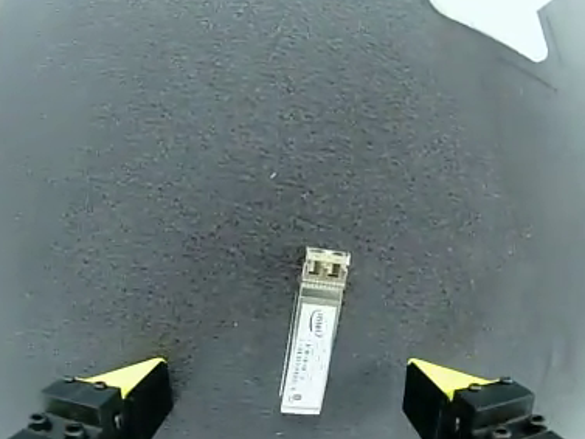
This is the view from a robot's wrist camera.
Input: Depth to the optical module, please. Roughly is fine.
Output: Around 10 centimeters.
